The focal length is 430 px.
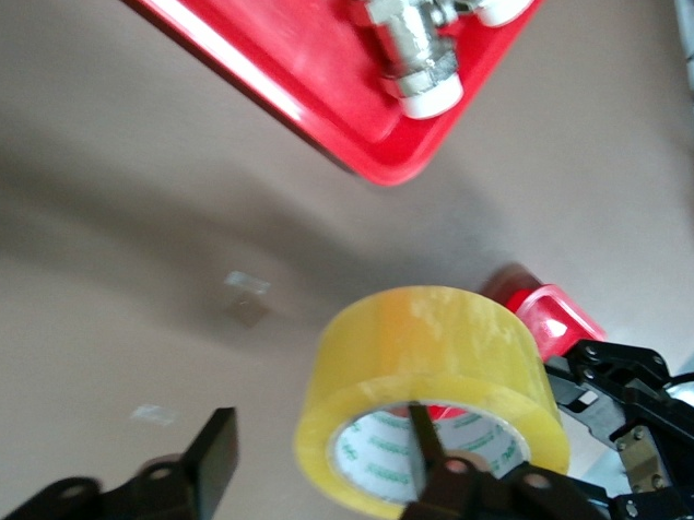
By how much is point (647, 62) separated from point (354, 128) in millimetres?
344

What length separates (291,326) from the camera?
36.7cm

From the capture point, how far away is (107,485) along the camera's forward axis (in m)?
0.351

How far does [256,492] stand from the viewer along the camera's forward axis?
0.450 meters

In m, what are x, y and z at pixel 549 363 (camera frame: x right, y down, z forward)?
(0.115, 0.059, 0.238)

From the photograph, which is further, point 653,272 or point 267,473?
point 653,272

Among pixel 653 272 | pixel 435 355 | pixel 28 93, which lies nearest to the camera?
pixel 435 355

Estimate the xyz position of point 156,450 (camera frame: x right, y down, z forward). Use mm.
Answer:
(-163, 163, 359)

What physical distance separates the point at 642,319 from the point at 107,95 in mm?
861

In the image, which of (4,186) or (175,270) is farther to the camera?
(175,270)

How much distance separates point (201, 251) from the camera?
29.7 centimetres

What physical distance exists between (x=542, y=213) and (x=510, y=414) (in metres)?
0.368

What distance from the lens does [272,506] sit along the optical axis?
0.476 metres

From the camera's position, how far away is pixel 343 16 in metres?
0.269

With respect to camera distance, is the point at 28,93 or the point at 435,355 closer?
the point at 435,355

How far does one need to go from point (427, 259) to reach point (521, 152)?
0.446 ft

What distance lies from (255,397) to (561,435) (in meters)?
0.290

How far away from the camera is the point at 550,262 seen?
51.6cm

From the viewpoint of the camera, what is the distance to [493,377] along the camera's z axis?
5.66 inches

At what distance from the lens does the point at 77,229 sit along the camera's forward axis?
0.830 feet

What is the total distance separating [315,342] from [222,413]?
0.238 m

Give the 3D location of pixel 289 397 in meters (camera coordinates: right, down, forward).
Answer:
(-0.056, 0.132, 0.407)

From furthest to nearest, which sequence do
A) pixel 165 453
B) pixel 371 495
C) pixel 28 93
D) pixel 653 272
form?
pixel 653 272
pixel 165 453
pixel 28 93
pixel 371 495
